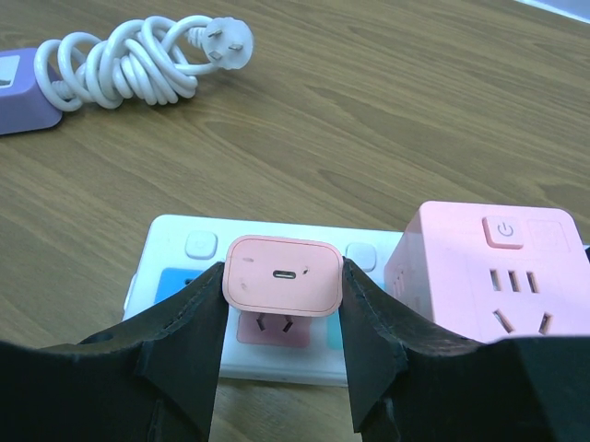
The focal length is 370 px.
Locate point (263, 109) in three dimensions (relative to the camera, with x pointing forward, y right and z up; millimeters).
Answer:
(269, -25, 85)

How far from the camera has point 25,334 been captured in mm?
188

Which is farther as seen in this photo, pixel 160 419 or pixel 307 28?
pixel 307 28

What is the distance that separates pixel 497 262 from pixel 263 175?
6.11 inches

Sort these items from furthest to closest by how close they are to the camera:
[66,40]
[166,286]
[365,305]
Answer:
[66,40] → [166,286] → [365,305]

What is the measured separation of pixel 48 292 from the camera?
19.9 cm

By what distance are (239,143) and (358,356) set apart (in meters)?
0.190

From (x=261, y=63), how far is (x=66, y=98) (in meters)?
0.145

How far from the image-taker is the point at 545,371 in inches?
1.26

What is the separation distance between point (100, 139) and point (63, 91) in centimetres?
4.0

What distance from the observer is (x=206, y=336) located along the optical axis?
0.109 metres

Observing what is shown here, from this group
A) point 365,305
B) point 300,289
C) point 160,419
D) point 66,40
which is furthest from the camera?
point 66,40

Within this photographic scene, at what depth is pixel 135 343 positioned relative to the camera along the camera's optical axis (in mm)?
65

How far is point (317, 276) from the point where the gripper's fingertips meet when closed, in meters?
0.023

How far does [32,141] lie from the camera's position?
0.817ft

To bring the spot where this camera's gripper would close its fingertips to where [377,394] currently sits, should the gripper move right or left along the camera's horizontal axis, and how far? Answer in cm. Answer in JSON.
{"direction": "right", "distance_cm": 2.2}

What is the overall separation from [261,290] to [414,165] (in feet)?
0.541

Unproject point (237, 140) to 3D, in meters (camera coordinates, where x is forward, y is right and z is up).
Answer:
(0.254, -0.041, 0.058)

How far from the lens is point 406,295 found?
0.474ft

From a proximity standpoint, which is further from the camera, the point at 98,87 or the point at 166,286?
the point at 98,87

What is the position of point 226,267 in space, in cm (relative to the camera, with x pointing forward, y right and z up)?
(12.8, -2.5, -1.5)

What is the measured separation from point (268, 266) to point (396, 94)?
0.209 metres

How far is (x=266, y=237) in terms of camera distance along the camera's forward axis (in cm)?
13.3

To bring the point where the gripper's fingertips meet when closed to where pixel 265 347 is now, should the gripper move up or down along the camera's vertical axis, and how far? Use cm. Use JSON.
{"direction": "down", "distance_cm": 3.5}

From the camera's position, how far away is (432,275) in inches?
4.80

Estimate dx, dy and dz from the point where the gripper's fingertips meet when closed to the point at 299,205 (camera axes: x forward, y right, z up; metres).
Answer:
(0.081, 0.007, 0.030)
